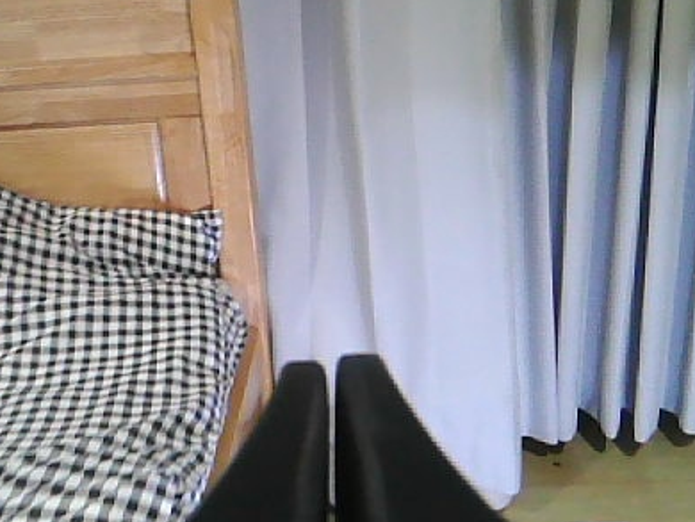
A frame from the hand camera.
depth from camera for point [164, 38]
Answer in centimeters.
122.8 cm or so.
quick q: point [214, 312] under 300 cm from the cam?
Yes.
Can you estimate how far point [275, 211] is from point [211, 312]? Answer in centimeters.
31.6 cm
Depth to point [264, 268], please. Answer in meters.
It's about 1.402 m away.
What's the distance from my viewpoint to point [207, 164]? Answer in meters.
The camera is 1.293 m from point [207, 164].
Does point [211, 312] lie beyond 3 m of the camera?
No.
